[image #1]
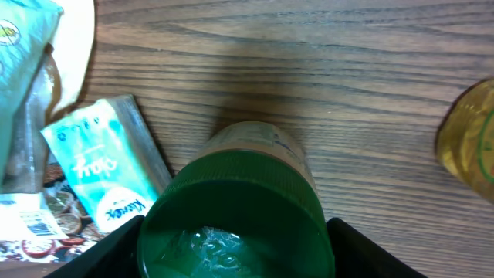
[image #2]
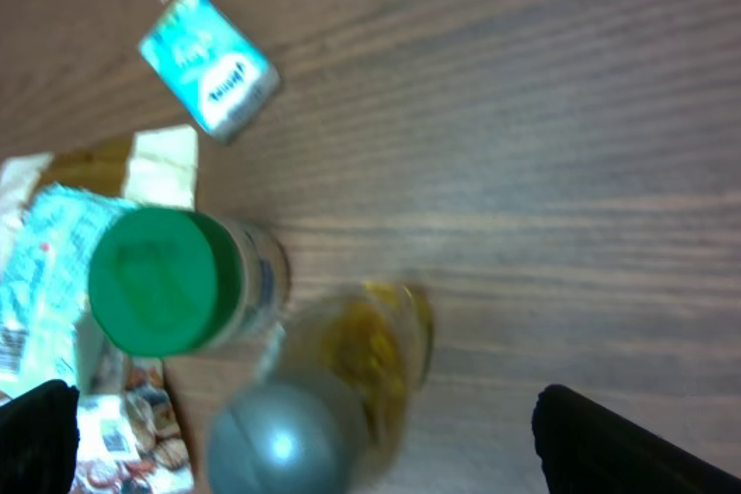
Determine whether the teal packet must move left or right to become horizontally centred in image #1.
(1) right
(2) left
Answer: 1
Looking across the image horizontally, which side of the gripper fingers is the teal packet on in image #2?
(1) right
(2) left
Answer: 2
